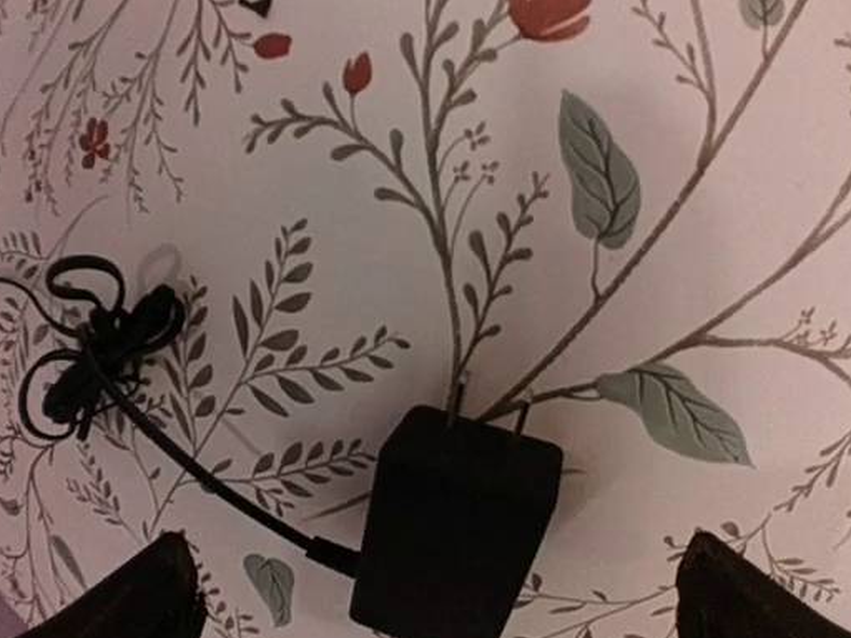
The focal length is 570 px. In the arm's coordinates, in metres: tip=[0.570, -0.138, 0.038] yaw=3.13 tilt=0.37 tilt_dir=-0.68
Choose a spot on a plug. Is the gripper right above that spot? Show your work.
Plug: pixel (464, 497)
Spot straight below the gripper: (452, 544)
Offset right in the picture ≈ 0.002 m
Offset up in the picture ≈ 0.011 m
Picture right, in the arm's axes = (cos(yaw), sin(yaw)) = (cos(3.13), sin(3.13)) = (-1.000, 0.012)
Picture up, in the arm's axes = (-sin(yaw), cos(yaw)) = (-0.012, -1.000)
Move = offset right · picture right + offset up · picture up = 0.002 · (-1.000, 0.012) + 0.011 · (-0.012, -1.000) = (-0.002, -0.011) m
New position = tip + move = (0.570, -0.138) + (-0.002, -0.011) = (0.568, -0.149) m
Distance to move = √((-0.002)² + (-0.011)²) = 0.011 m
Lined up (within 0.02 m)? 0.011 < 0.02, so yes
